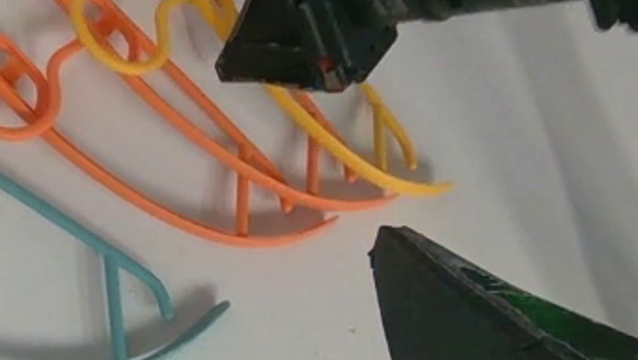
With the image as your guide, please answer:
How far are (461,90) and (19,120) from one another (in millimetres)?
324

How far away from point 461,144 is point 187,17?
219 millimetres

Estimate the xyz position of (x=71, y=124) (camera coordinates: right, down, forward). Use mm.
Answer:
(-132, -30, 414)

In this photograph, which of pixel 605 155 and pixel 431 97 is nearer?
pixel 431 97

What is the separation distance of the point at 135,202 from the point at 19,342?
0.094 m

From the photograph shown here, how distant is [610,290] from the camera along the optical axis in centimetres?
64.1

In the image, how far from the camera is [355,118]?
0.531 meters

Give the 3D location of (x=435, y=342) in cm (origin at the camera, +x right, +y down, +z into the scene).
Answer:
(1.6, 2.4, 12.5)

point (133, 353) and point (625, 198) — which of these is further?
point (625, 198)

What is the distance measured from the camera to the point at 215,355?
436 millimetres

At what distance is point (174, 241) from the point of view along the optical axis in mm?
437

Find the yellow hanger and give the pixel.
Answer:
(411, 185)

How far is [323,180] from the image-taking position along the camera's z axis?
1.652 feet

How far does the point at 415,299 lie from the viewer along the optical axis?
0.135 m

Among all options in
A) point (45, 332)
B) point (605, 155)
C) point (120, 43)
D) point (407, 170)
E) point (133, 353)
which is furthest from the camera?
point (605, 155)

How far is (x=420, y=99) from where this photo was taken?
22.48 inches

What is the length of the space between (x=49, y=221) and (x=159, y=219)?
62 millimetres

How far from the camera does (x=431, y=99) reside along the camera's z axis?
1.894 ft
